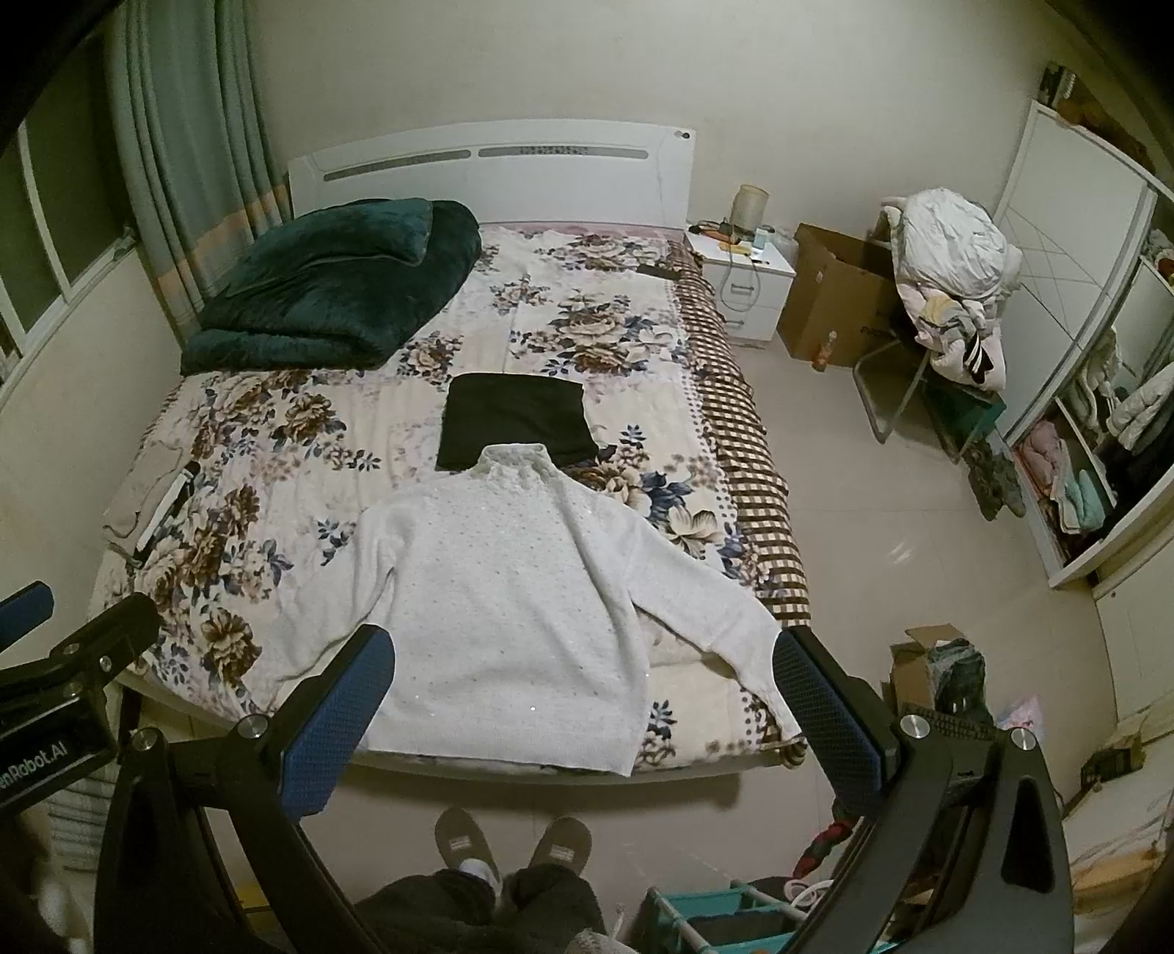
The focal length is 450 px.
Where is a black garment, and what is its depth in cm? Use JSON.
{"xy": [486, 409], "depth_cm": 91.2}
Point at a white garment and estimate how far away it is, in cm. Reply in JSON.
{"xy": [507, 577], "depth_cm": 73.2}
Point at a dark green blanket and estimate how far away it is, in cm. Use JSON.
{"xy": [328, 293], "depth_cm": 98.6}
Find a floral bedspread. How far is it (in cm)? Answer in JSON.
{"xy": [295, 452], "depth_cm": 86.6}
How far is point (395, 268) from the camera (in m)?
1.102
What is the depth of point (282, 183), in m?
1.348
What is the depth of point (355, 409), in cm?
94.9
